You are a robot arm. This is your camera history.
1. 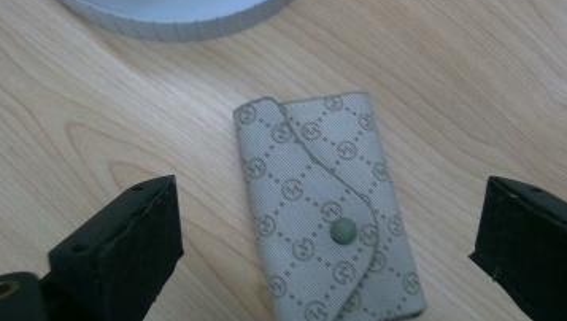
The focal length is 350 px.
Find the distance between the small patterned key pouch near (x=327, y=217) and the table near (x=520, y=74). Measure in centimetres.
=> 14.5 centimeters
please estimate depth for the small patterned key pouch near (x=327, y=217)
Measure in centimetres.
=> 13.8 centimeters
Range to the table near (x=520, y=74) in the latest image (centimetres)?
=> 18.9 centimeters
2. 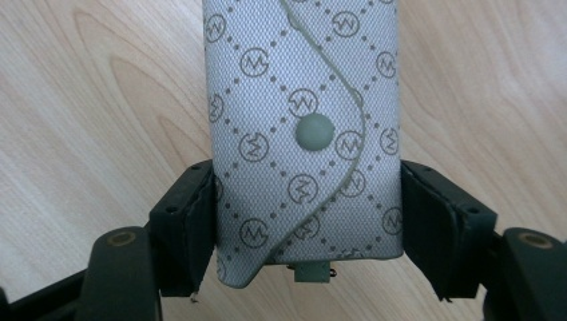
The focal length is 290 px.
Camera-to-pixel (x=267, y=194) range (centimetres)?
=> 7.7 centimeters
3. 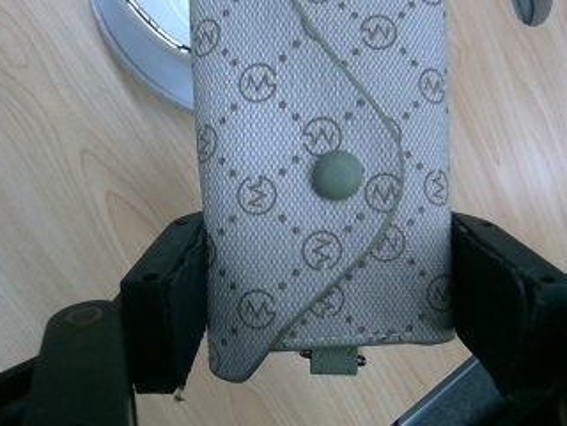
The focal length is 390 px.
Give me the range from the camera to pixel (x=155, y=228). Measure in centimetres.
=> 24.5 centimeters
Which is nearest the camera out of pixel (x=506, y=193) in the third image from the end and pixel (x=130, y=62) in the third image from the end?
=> pixel (x=506, y=193) in the third image from the end
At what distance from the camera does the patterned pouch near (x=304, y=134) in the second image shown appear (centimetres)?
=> 7.5 centimeters
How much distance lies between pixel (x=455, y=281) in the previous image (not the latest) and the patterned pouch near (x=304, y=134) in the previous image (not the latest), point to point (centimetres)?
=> 5.0 centimeters
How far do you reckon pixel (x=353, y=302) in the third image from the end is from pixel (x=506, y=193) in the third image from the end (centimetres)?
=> 7.8 centimeters
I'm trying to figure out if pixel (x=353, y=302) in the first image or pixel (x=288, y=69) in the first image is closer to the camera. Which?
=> pixel (x=353, y=302) in the first image
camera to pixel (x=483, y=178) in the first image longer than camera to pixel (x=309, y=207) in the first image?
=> yes
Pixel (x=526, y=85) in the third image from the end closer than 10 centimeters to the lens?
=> no
